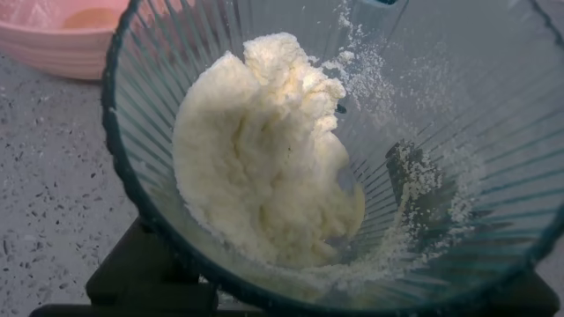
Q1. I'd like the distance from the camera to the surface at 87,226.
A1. 17 centimetres

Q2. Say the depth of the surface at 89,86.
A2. 20 centimetres

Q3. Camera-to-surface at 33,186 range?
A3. 17 centimetres

